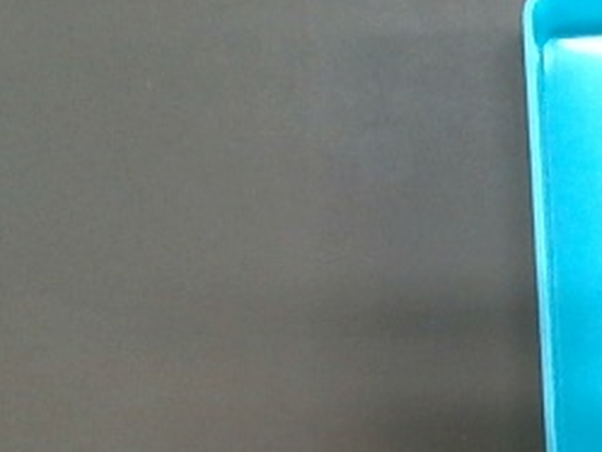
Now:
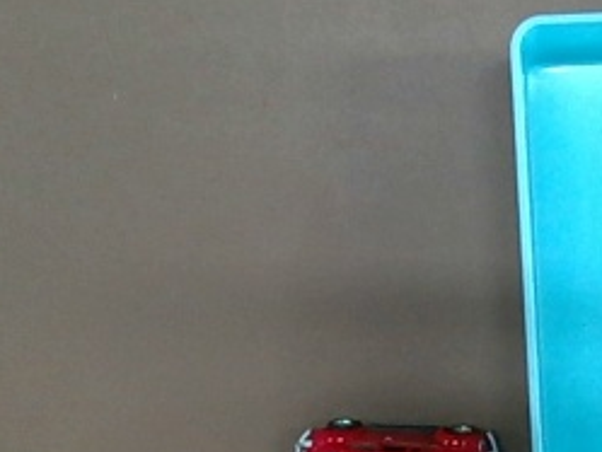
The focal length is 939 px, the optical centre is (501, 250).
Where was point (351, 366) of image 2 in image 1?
[376, 337]
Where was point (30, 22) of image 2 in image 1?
[66, 11]
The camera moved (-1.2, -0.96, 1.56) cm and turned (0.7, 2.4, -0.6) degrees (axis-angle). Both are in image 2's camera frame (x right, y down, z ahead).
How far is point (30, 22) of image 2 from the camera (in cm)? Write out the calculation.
In image 1: (66, 11)
Lens distortion: small
Corrected for the turn = (66, 11) rotated by (-0.7, -2.4, 0.6) degrees = (21, 14)
Disparity in x = 21 - 30 = -9 px, too small to triangulate
Depth ≈ 52.2 cm
